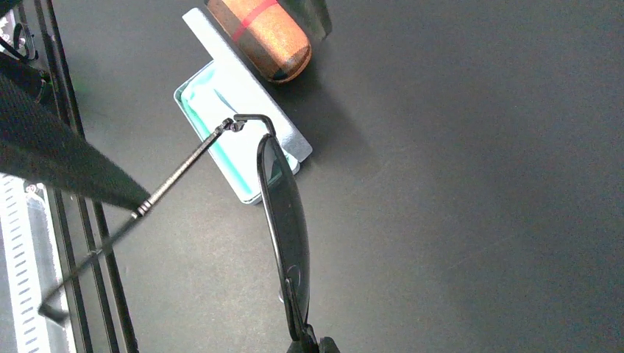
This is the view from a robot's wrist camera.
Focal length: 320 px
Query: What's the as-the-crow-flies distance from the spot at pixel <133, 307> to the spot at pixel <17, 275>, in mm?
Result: I get 163 millimetres.
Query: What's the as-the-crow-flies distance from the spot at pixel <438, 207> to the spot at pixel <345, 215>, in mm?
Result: I get 81 millimetres.
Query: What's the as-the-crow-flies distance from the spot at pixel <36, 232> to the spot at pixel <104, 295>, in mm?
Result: I get 126 millimetres.
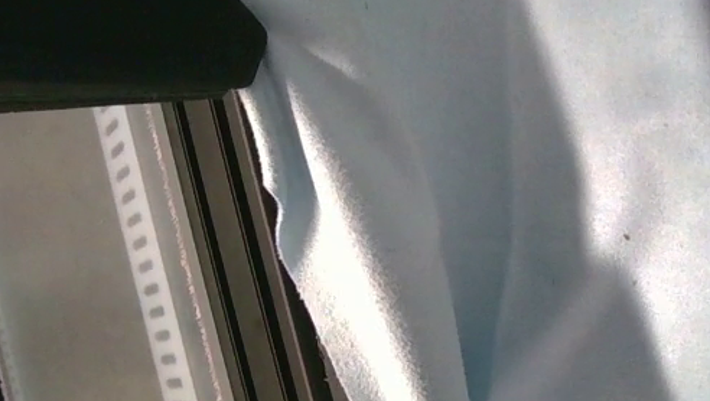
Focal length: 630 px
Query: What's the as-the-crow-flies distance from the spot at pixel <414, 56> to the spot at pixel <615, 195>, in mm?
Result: I get 47 millimetres.
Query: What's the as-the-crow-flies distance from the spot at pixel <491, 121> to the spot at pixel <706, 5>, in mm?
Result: I get 44 millimetres.
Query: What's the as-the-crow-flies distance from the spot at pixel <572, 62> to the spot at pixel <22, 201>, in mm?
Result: I get 430 millimetres.
